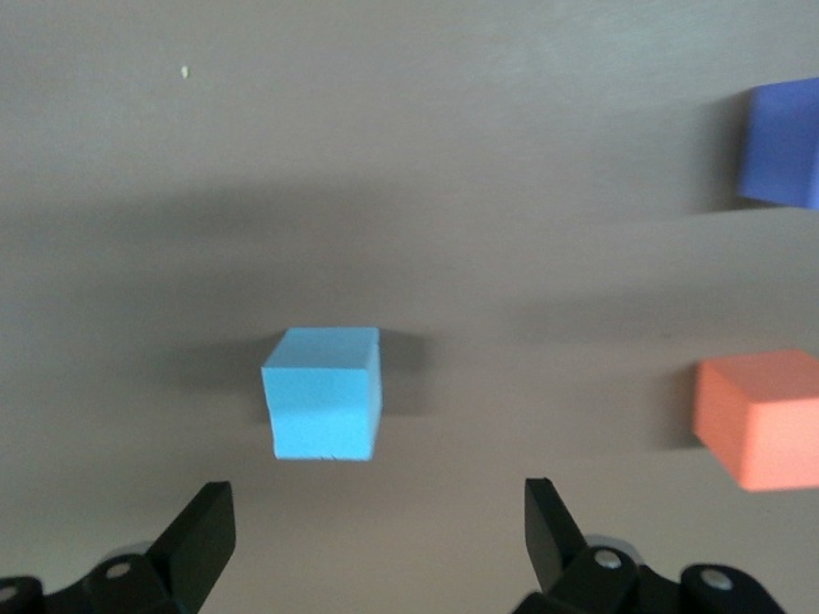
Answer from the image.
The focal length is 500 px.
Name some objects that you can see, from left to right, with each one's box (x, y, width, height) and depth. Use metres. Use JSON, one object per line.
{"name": "light blue cube", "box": [262, 327, 119, 133], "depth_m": 0.264}
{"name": "orange cube", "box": [694, 349, 125, 142], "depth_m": 0.275}
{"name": "light blue cube", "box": [738, 78, 81, 132], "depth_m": 0.251}

